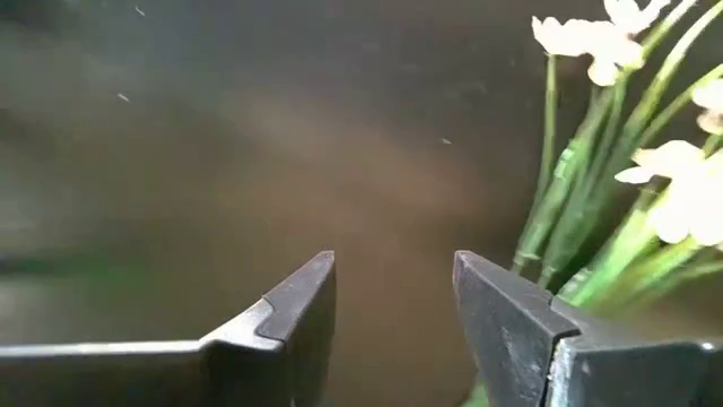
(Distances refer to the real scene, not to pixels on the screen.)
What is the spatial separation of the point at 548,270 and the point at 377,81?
0.501 ft

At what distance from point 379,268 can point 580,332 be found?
0.593ft

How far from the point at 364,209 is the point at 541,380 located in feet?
0.597

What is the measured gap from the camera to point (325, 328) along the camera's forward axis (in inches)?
3.37

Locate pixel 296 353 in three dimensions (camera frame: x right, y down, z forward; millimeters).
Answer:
(-12, 25, 62)

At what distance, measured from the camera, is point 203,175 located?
28.6 cm

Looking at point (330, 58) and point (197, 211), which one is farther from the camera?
point (197, 211)

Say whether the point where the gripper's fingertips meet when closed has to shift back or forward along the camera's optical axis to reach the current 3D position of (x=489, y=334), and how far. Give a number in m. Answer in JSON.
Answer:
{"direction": "back", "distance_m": 0.027}

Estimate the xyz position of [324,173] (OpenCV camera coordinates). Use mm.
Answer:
(-30, -20, 250)

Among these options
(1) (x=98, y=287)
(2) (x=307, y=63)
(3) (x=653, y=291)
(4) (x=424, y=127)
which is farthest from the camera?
(1) (x=98, y=287)

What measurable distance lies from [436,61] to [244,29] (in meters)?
0.148

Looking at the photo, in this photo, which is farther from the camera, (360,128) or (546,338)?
(360,128)

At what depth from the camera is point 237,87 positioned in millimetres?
273

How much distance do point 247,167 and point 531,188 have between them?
19.3 cm

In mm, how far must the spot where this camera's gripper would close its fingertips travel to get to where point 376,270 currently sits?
132

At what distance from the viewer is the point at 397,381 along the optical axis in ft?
0.772

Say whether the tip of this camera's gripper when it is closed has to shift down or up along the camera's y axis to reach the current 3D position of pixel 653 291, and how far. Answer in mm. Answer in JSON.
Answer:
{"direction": "down", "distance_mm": 25}

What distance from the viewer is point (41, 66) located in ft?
1.158

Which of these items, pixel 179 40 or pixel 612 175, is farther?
pixel 179 40

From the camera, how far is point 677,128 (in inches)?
7.11

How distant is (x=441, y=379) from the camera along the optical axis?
0.225 metres

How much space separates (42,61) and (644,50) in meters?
0.490

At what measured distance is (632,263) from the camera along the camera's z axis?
17.3cm

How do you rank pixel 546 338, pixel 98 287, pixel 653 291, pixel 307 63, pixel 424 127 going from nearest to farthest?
pixel 546 338, pixel 653 291, pixel 424 127, pixel 307 63, pixel 98 287

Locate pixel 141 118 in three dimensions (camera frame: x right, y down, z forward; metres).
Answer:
(-0.192, -0.072, 0.308)

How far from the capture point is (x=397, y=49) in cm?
23.1

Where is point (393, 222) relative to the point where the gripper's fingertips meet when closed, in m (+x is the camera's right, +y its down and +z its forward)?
(0.006, -0.007, 0.125)
